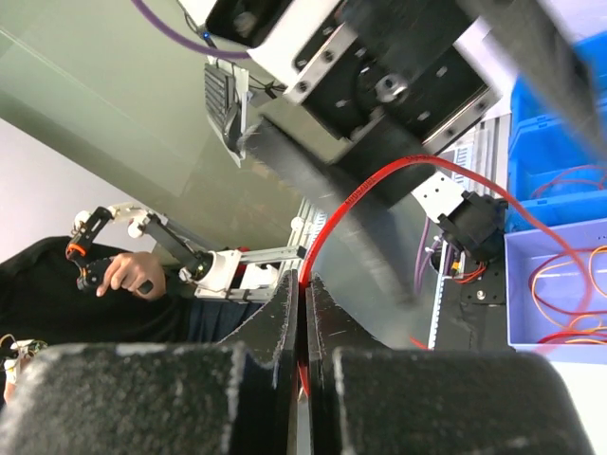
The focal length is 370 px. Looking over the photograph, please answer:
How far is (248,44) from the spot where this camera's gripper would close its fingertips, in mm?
118

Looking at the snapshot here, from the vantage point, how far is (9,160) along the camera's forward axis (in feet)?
5.062

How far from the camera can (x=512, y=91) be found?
0.706 meters

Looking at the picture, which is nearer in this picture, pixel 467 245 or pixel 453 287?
pixel 467 245

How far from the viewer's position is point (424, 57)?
0.179 meters

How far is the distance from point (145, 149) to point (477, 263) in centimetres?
161.5

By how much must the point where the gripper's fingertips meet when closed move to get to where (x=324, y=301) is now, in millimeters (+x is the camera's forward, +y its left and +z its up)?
(-48, -6, -3)

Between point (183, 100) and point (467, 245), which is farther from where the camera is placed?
point (183, 100)

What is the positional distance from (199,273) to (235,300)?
5.67 inches

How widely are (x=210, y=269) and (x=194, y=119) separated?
811 mm

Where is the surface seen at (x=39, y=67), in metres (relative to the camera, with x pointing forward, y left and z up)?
(1.459, 1.068, 0.645)

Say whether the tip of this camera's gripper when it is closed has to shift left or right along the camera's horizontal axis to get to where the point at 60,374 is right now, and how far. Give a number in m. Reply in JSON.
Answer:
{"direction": "left", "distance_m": 0.020}

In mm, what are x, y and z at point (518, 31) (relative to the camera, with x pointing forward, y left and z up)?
(138, -79, 75)

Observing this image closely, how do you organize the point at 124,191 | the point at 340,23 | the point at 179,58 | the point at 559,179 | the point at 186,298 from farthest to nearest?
the point at 124,191, the point at 179,58, the point at 186,298, the point at 559,179, the point at 340,23

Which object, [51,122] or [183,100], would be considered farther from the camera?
[51,122]

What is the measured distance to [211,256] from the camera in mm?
1115

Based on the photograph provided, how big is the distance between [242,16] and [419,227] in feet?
2.175

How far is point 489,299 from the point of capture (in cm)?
59.2

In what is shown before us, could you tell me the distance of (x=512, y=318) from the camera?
513mm

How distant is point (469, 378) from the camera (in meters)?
0.032

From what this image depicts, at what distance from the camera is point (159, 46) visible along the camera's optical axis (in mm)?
1362

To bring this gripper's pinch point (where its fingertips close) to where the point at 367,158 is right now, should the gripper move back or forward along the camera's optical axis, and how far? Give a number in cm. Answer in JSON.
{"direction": "forward", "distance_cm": 6.6}

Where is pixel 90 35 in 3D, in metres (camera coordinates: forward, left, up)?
(1.340, 0.794, 0.711)

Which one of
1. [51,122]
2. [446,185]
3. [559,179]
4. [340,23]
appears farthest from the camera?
[51,122]

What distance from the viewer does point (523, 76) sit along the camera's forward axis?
140mm

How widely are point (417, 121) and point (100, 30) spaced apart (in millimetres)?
1527

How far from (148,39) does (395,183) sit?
145.0 cm
